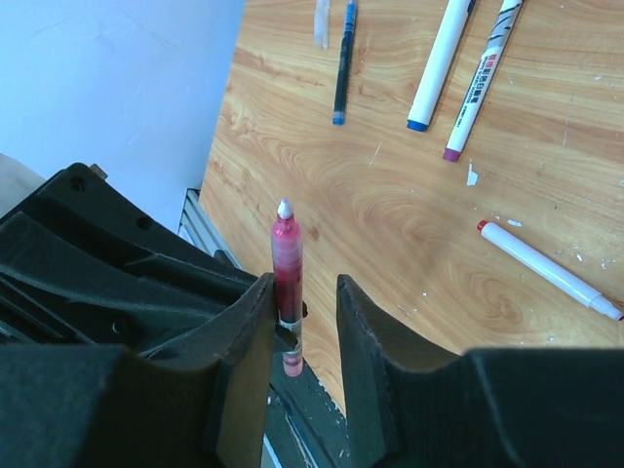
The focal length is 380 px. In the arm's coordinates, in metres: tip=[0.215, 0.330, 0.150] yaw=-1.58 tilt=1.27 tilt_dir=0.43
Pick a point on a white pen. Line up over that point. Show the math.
White pen: at (525, 253)
Spot straight below the gripper: (486, 287)
Gap right in the picture: about 0.029 m
Gap up in the picture: about 0.017 m
Picture right, in the arm's axes = (cos(yaw), sin(yaw)) = (cos(-1.58), sin(-1.58)) = (-0.009, -1.000)
Picture up, in the arm's axes = (-sin(yaw), cos(yaw)) = (1.000, -0.009)
Move = gap right * picture right + gap up * picture up = 0.029 * (-0.009, -1.000) + 0.017 * (1.000, -0.009) = (0.017, -0.029) m
Goal = tip + move = (0.215, 0.330) + (0.017, -0.029) = (0.232, 0.301) m
Length of the move = sqrt(0.017^2 + (-0.029)^2) = 0.034 m
Already lined up (within 0.02 m)? 0.034 >= 0.02, so no
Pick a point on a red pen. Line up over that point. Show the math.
Red pen: at (287, 241)
Spot straight below the gripper: (486, 287)
Gap right in the picture: about 0.033 m (measured in the arm's xy plane; from this camera angle, the point appears left of the landing spot)
Gap up in the picture: about 0.010 m
Picture right, in the arm's axes = (cos(yaw), sin(yaw)) = (cos(-1.58), sin(-1.58)) = (-0.009, -1.000)
Picture up, in the arm's axes = (-sin(yaw), cos(yaw)) = (1.000, -0.009)
Move = gap right * picture right + gap up * picture up = 0.033 * (-0.009, -1.000) + 0.010 * (1.000, -0.009) = (0.010, -0.033) m
Goal = tip + move = (0.215, 0.330) + (0.010, -0.033) = (0.225, 0.297) m
Length of the move = sqrt(0.010^2 + (-0.033)^2) = 0.034 m
Already lined up (within 0.02 m)? 0.034 >= 0.02, so no
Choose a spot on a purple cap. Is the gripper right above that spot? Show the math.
Purple cap: at (451, 155)
Spot straight below the gripper: (486, 287)
Gap right in the picture: about -0.011 m
Gap up in the picture: about 0.087 m
Picture right, in the arm's axes = (cos(yaw), sin(yaw)) = (cos(-1.58), sin(-1.58)) = (-0.009, -1.000)
Picture up, in the arm's axes = (-sin(yaw), cos(yaw)) = (1.000, -0.009)
Move = gap right * picture right + gap up * picture up = -0.011 * (-0.009, -1.000) + 0.087 * (1.000, -0.009) = (0.087, 0.010) m
Goal = tip + move = (0.215, 0.330) + (0.087, 0.010) = (0.302, 0.340) m
Length of the move = sqrt(0.087^2 + 0.010^2) = 0.088 m
Lined up (within 0.02 m)? 0.088 >= 0.02, so no
